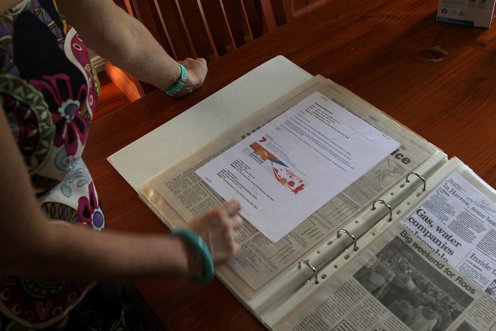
**Question:** How far is the teal bracelet at 201,250 from where the picture was taken? No need to be exact.
**Answer:** 90 centimeters

**Question:** Quick check: how far is the surface at 245,235 from the newspaper page at 324,219? No need to be exact.
**Answer:** 12 centimeters

**Question:** please estimate depth for the newspaper page at 324,219
No need to be exact.
**Answer:** 102 centimeters

**Question:** Is it the surface at 245,235 or the white binder cover that's closer to the camera?
**Answer:** the surface at 245,235

**Question:** How far away does the white paper page at 296,164 sit from the point where this was shot? No need to be exact.
**Answer:** 109 centimeters

**Question:** Is the surface at 258,185 set back farther from the camera than the surface at 420,26? True or false?
**Answer:** false

